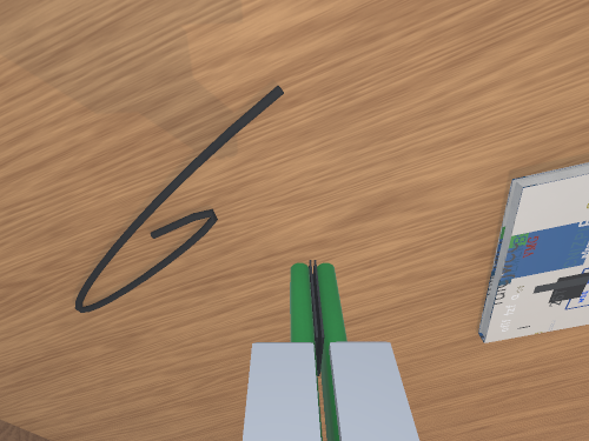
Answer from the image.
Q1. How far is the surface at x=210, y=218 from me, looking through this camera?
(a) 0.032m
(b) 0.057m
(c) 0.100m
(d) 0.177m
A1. d

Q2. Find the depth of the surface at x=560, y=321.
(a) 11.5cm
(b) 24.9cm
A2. b

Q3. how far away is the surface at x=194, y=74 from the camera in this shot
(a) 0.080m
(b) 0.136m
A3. b

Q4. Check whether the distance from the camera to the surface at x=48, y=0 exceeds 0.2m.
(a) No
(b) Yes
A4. a

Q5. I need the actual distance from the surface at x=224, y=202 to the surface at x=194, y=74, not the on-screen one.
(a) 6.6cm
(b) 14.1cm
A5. a

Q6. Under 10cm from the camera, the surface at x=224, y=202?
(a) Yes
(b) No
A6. b

